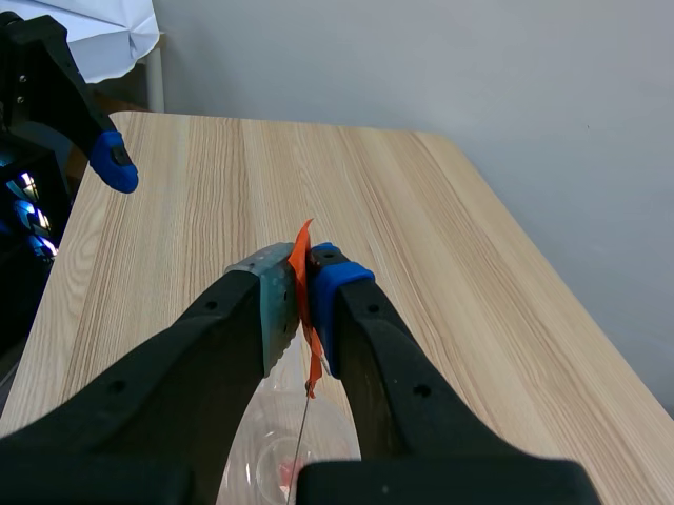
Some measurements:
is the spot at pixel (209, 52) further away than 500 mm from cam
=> yes
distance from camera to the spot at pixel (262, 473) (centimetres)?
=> Depth: 30.9 cm.
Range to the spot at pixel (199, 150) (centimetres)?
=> 59.1 cm, roughly.
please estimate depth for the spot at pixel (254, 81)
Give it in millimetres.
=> Looks like 844 mm.
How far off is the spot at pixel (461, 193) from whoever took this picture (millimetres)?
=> Maybe 652 mm.
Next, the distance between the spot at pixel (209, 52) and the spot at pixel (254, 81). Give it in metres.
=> Straight line: 0.111 m.
